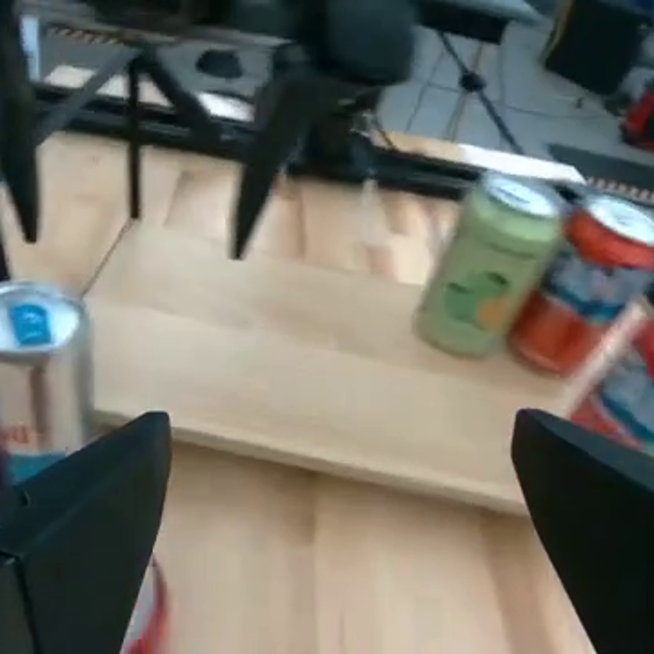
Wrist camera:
(1) Which edge of the photo, right or left, is the green can seen at <509, 226> nearer to?
Solution: Right.
(2) If the slim blue-and-silver can seen at <29, 329> were slid sideways to the nearer side edge of the photo, which edge would it reach, right or left?
Solution: Left.
(3) With x increasing rightward, is the step dx from the image centre to the orange soda can seen at <611, 257> positive?
Solution: Yes.
(4) If this photo were turned upside down, which would then appear lower in it: the slim blue-and-silver can seen at <29, 329> or the green can seen at <509, 226>?
Solution: The green can.
(5) Which wording, farther from or closer to, turns 'the orange soda can seen at <611, 257> is ___ the lens than the slim blue-and-silver can seen at <29, 329>' into an incorrect statement?
Solution: Closer to.
(6) Suppose the photo fades out column by column, beginning on the right. Is the orange soda can seen at <611, 257> gone before the middle of the picture?
Solution: Yes.
